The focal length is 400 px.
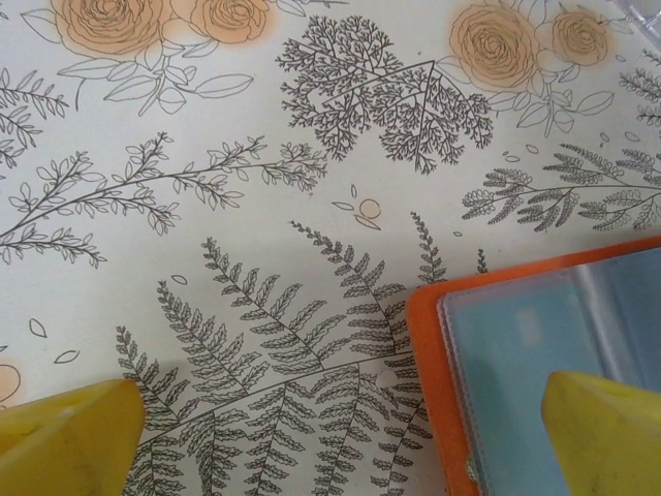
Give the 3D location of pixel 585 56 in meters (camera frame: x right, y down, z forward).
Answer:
(0.108, -0.083, 0.171)

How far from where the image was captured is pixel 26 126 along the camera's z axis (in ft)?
0.427

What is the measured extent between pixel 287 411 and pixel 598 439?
0.275 feet

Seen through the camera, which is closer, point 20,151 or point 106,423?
point 106,423

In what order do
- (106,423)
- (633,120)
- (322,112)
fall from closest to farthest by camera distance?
(106,423), (322,112), (633,120)

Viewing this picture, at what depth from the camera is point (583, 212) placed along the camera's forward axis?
157 millimetres

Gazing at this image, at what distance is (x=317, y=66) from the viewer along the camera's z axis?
151mm

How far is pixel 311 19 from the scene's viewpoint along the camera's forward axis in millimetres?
154

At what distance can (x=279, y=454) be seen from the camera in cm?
12.4

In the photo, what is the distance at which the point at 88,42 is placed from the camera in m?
0.138

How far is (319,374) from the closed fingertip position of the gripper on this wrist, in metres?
0.037

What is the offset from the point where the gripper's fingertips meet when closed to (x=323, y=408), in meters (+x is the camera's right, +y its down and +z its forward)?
(-0.005, 0.017, 0.034)

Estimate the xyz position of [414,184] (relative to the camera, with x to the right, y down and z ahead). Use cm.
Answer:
(3.0, -2.4, 14.8)

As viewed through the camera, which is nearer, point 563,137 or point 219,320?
point 219,320

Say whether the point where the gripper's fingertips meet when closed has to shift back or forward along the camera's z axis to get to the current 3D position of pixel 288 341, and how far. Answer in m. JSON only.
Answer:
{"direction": "forward", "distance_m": 0.037}

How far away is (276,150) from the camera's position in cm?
14.2

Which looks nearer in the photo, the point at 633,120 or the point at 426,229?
the point at 426,229

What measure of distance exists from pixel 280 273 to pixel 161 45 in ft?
0.302

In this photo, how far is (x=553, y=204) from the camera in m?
0.155

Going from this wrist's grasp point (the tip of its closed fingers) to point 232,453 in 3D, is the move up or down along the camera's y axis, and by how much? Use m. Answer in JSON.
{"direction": "down", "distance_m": 0.028}

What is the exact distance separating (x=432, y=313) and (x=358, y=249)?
0.034 m

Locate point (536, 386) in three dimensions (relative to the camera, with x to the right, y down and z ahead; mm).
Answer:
(66, 45, 131)

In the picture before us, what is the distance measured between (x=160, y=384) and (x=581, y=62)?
0.206 metres

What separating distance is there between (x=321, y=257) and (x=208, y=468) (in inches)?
2.89

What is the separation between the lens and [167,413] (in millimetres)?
121

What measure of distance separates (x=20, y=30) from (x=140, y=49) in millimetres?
39

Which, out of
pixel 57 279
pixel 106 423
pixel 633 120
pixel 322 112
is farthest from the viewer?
pixel 633 120
